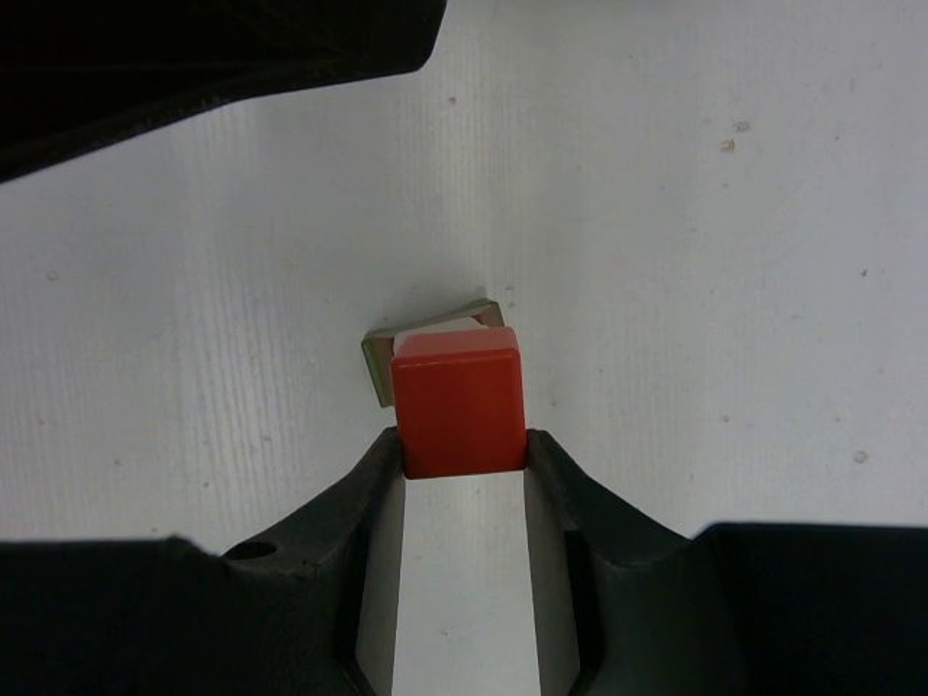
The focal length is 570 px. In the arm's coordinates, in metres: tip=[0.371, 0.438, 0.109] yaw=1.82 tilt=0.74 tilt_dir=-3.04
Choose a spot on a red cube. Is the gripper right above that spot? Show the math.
Red cube: pixel (456, 377)
Going straight down, the gripper lands at: (470, 425)
Error right in the image ≈ -0.006 m
Error up in the image ≈ 0.015 m
Image right, in the arm's axes = (cos(yaw), sin(yaw)) = (cos(1.82), sin(1.82)) = (-0.247, 0.969)
Image up, in the arm's axes = (-sin(yaw), cos(yaw)) = (-0.969, -0.247)
Move = error right · image right + error up · image up = -0.006 · (-0.247, 0.969) + 0.015 · (-0.969, -0.247) = (-0.013, -0.010) m
Goal = tip + move = (0.371, 0.438) + (-0.013, -0.010) = (0.358, 0.428) m
Length of the move = √((-0.013)² + (-0.010)²) = 0.016 m
Lined up (within 0.02 m)? 0.016 < 0.02, so yes
